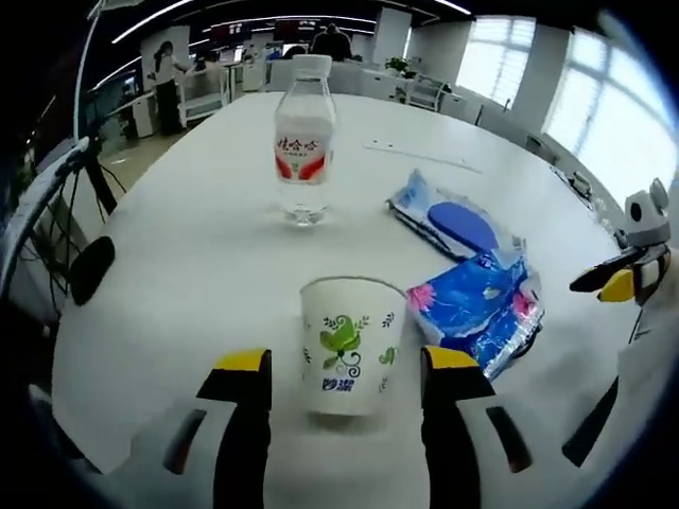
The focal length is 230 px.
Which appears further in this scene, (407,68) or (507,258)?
(407,68)

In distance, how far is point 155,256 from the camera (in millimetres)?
189

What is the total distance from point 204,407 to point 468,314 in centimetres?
18.8

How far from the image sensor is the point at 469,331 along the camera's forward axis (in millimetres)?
142

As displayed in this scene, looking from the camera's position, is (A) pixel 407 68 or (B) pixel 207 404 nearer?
(B) pixel 207 404

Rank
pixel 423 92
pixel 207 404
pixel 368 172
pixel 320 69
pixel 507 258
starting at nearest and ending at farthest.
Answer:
pixel 207 404 < pixel 320 69 < pixel 507 258 < pixel 368 172 < pixel 423 92

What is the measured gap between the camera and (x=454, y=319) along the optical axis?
0.536 feet

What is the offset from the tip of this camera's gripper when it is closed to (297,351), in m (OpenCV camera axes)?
(-0.035, 0.026, 0.035)

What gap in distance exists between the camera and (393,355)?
4.68 inches

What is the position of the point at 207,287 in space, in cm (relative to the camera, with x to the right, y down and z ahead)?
(-13.0, 3.3, 18.0)

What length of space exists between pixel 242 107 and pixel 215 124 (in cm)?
17.1

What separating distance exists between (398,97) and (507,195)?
3.050m

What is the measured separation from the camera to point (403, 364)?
16.2 cm

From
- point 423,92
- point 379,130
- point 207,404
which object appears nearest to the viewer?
point 207,404

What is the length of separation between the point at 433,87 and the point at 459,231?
3.298m

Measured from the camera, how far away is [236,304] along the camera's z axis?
175mm

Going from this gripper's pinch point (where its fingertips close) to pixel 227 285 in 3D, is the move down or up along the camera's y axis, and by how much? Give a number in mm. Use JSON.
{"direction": "up", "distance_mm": 20}

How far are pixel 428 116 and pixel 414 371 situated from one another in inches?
35.71

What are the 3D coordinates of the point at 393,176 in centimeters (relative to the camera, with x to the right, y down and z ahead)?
(7.5, -12.3, 34.3)

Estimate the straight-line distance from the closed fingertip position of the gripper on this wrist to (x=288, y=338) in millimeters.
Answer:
62

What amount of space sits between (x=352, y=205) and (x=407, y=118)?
567 mm

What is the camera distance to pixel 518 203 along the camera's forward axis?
0.384 meters

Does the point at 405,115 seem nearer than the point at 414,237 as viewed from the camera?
No

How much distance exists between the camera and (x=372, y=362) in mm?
110

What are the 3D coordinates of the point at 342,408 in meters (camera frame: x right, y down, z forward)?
(-0.002, 0.080, 0.095)

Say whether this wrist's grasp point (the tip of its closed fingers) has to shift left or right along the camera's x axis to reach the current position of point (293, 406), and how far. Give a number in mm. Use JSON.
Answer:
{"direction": "left", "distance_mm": 36}

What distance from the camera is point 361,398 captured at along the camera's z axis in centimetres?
9.8
